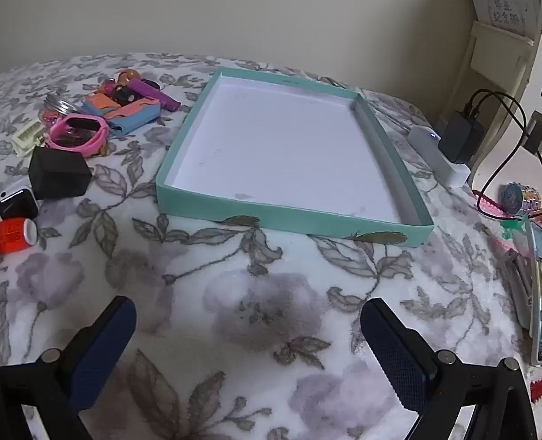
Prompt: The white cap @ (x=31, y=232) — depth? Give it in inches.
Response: 5.9 in

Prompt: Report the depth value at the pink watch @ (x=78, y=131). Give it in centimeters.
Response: 22.0 cm

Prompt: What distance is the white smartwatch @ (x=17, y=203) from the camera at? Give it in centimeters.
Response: 15.1 cm

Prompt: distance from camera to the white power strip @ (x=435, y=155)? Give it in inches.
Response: 13.1 in

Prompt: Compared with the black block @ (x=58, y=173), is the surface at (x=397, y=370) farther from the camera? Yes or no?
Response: no

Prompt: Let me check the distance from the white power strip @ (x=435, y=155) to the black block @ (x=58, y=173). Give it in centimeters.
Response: 44.4 cm

